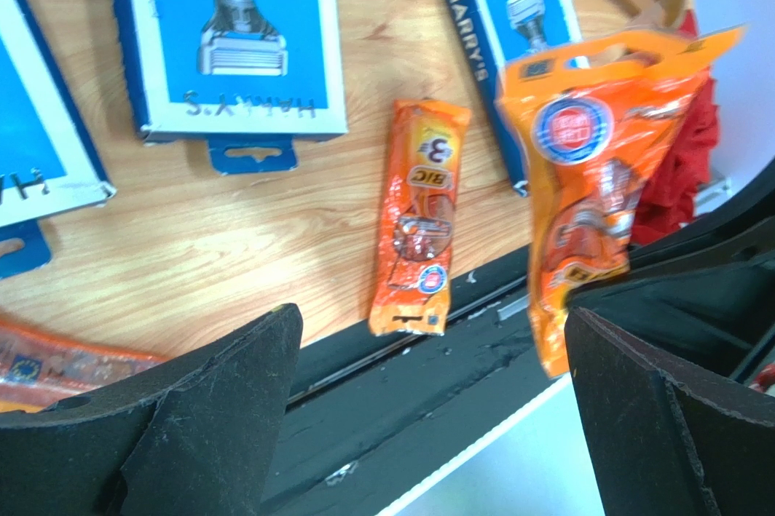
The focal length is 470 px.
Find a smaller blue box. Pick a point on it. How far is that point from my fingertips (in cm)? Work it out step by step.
Where the fingertips would meet: pixel (433, 319), depth ≈ 14.9 cm
Smaller blue box: pixel (233, 56), depth ≈ 26.0 cm
Ahead = object depth − fingertip depth = 26.0 − 14.9 = 11.1 cm
Right of the fingertips ≈ -11.1 cm
Down from the fingertips ≈ -13.1 cm
Total distance = √(ahead² + right² + down²) = √(11.1² + (-11.1)² + (-13.1)²) = 20.4 cm
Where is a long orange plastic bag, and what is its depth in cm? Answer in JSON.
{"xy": [595, 116], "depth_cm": 16.4}
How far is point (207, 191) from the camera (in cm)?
28.9
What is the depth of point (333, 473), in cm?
35.3
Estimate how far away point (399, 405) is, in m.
0.386
